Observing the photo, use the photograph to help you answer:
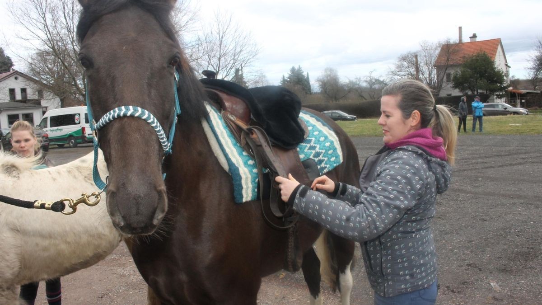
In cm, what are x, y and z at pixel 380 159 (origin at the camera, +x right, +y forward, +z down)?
(57, 205, 4)

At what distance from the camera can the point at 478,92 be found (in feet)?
146

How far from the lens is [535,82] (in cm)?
4431

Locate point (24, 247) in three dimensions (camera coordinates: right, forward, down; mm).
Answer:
(-1722, 2744, 663)

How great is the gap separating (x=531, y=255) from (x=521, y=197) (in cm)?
271

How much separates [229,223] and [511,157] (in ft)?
35.3

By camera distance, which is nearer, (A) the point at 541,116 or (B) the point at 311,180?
(B) the point at 311,180

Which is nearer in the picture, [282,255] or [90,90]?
[90,90]

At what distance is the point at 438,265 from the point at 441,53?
165 ft

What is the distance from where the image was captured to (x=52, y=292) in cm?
323

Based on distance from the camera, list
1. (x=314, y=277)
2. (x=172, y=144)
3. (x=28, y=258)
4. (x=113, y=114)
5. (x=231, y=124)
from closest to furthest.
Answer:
1. (x=113, y=114)
2. (x=172, y=144)
3. (x=231, y=124)
4. (x=28, y=258)
5. (x=314, y=277)

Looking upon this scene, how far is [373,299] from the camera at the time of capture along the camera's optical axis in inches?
141

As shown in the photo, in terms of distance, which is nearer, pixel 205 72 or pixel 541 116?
pixel 205 72

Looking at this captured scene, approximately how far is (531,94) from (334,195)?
5244 cm

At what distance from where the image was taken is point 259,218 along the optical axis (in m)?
2.19

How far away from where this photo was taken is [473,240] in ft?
15.3

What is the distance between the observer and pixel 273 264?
95.3 inches

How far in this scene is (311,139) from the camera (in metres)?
2.79

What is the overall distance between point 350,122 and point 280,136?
2939cm

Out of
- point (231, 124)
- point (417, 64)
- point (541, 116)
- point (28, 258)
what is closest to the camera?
point (231, 124)

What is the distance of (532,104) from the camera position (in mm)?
40688

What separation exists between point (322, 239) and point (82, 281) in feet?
8.93

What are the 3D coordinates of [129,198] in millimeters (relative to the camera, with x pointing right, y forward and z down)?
(-482, 1341, 156)
